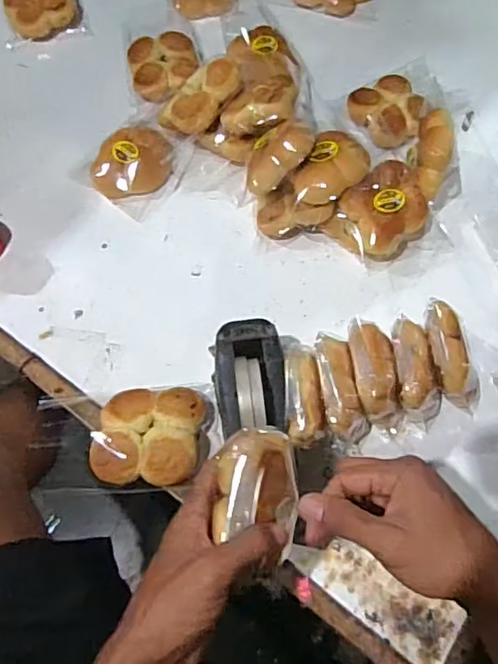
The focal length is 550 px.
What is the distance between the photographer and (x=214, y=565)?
0.342 meters

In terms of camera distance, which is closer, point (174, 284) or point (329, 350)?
point (329, 350)

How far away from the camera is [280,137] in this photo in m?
0.686

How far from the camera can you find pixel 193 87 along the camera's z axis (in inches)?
29.79

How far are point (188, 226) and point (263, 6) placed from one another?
44.2 cm

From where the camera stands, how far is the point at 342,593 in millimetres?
581

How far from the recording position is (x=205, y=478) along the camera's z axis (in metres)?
0.406

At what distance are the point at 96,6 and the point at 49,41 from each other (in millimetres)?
103

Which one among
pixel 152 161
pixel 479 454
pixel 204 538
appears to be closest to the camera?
pixel 204 538

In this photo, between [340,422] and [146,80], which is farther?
[146,80]

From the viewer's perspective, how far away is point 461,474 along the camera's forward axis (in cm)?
61.6

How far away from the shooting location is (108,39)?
868mm

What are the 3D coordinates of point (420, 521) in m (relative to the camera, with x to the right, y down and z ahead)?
(0.110, 0.120, 0.350)

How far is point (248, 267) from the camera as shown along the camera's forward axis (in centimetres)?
73.1

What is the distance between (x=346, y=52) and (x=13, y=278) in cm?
61.6

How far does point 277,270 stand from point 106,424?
0.286 metres

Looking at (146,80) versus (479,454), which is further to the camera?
(146,80)

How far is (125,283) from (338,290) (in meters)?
0.284

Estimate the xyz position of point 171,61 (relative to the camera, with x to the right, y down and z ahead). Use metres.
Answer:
(-0.118, -0.414, 0.827)

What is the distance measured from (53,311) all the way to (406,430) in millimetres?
469

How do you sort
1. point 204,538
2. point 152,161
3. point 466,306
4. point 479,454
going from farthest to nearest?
1. point 152,161
2. point 466,306
3. point 479,454
4. point 204,538

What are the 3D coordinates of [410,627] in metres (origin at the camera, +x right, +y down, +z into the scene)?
(0.164, 0.297, 0.565)

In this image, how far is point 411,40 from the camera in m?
0.865
